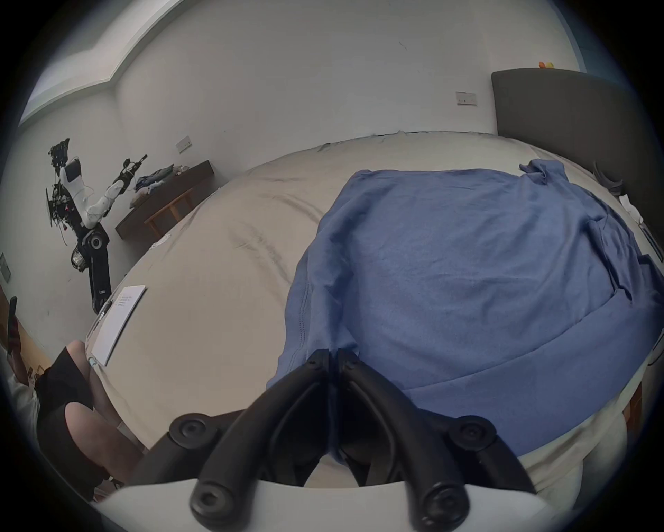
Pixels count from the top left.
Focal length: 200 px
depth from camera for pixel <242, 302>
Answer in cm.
20.6 centimeters
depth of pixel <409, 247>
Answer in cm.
19.7 centimeters
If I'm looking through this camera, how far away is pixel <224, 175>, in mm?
1357 millimeters
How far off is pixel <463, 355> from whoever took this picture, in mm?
106 millimeters
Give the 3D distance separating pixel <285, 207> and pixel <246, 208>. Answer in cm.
16.4 centimeters
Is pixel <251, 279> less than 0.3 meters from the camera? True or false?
True
